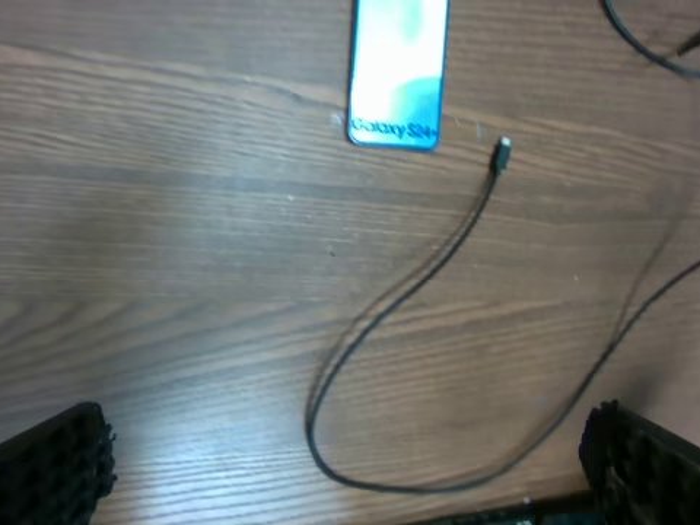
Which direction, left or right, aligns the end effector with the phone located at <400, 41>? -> right
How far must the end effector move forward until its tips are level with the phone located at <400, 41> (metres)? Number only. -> 0.320
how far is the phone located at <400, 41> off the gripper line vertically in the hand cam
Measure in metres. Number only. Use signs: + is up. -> 0.066
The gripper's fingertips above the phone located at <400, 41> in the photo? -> no
